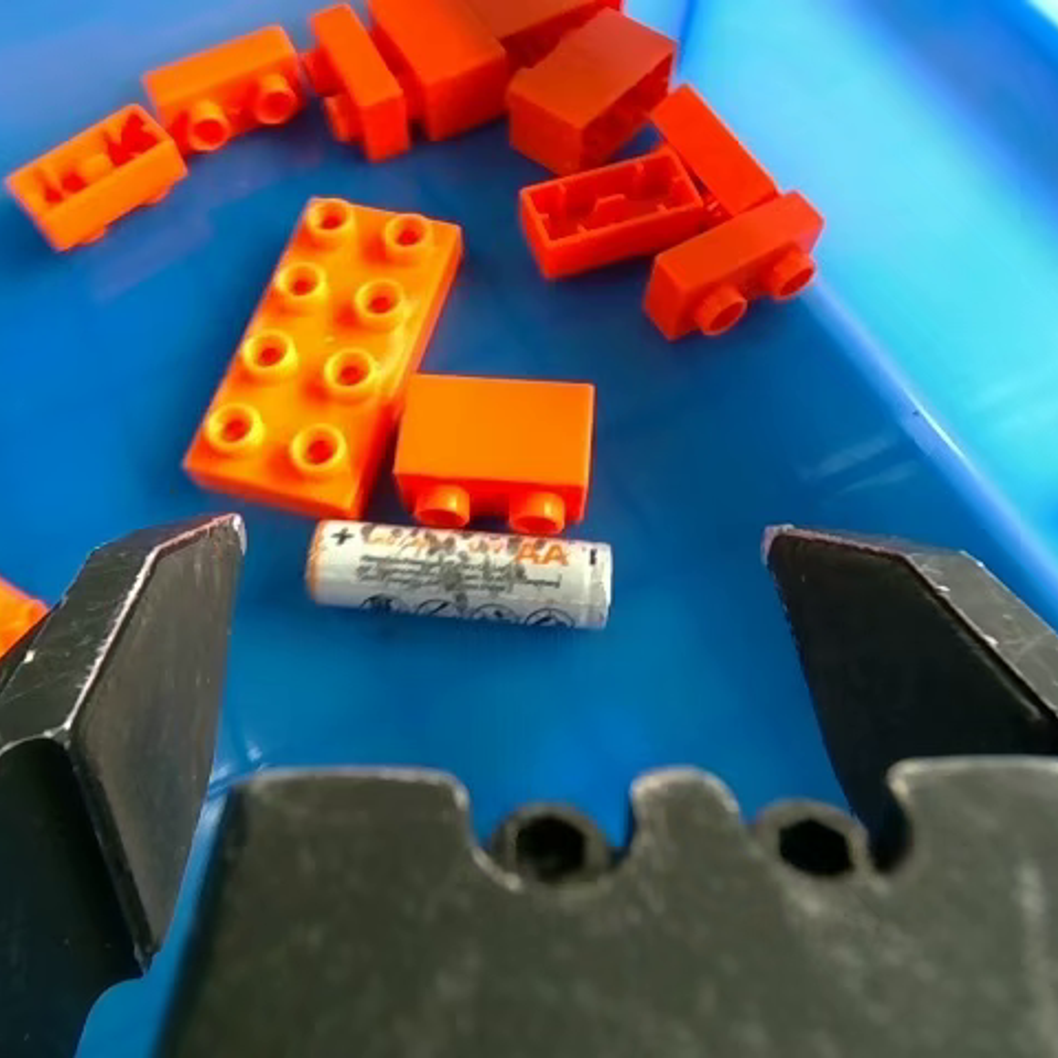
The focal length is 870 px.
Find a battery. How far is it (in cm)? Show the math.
Position in the image: (503, 578)
Opposite edges: (307, 562), (612, 587)
Span in the image = sqrt((612 - 307)^2 + (587 - 562)^2) = 306 px
Actual span: about 4.5 cm
Distance = focal length * actual span / span in the image = 870 * 4.5 / 306 = 12.8 cm
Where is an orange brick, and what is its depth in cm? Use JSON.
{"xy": [296, 428], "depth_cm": 14.2}
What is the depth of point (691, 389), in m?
0.149
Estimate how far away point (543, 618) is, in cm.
13.0
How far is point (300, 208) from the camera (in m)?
0.174
